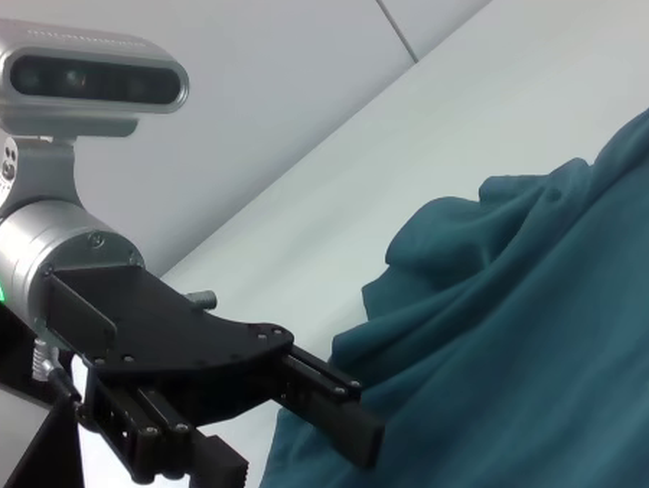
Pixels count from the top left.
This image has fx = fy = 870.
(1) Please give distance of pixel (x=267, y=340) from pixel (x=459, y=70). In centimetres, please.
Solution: 45.6
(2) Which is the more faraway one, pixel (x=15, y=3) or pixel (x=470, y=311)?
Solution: pixel (x=15, y=3)
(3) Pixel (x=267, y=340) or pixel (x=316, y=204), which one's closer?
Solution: pixel (x=267, y=340)
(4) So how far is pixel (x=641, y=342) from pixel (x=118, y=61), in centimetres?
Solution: 24.5
